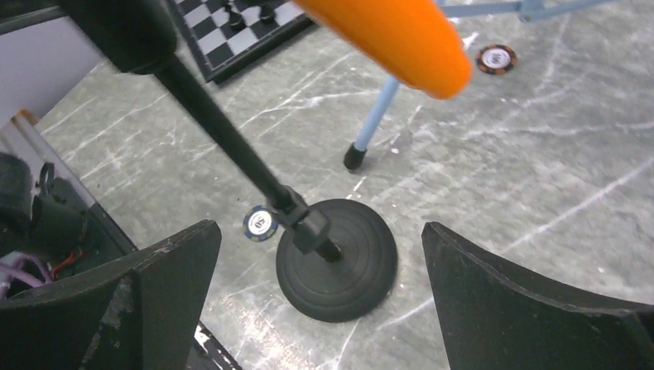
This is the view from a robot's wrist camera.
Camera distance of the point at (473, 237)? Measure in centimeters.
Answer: 31.6 cm or so.
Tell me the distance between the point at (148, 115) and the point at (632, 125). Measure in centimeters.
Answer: Looks like 55.9 cm.
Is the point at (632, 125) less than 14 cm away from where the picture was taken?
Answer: no
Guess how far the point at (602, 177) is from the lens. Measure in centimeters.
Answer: The camera is 30.6 cm from the point at (602, 177).
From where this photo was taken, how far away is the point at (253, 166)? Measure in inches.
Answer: Roughly 6.8 in from the viewpoint.
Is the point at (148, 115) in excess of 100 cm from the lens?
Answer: no
